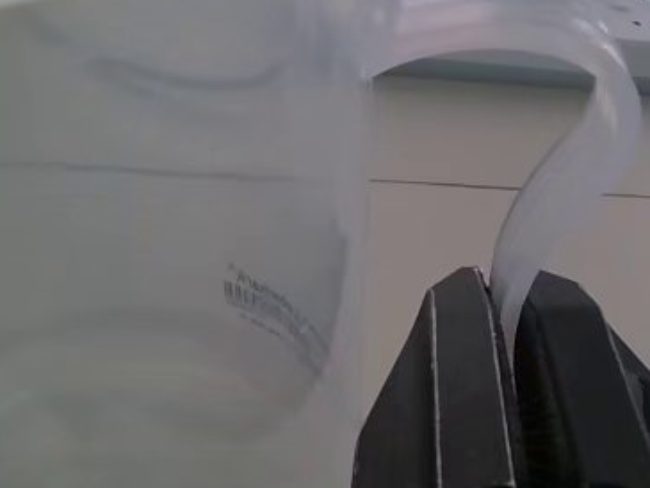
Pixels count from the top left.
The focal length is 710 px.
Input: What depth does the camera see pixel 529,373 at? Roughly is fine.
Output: 3 inches
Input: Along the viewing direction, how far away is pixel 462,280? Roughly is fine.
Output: 3 inches
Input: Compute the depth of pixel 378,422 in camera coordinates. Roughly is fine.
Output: 3 inches
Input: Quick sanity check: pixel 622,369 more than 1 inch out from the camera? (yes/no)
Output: yes
